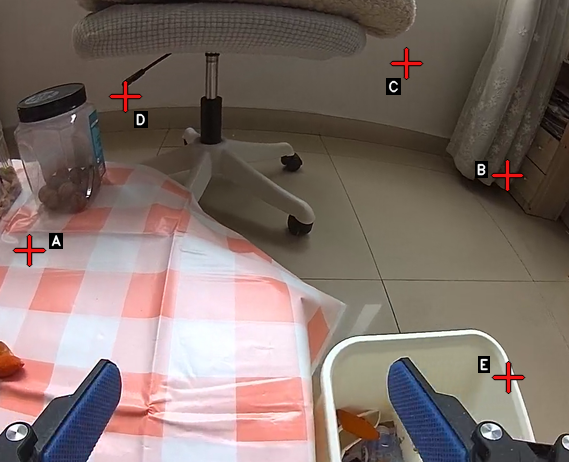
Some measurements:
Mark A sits 0.315 m from the camera.
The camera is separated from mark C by 1.142 m.
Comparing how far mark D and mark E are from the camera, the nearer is mark E.
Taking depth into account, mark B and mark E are 1.195 m apart.
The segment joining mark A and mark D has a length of 1.005 m.
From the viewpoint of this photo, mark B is 1.154 m away.
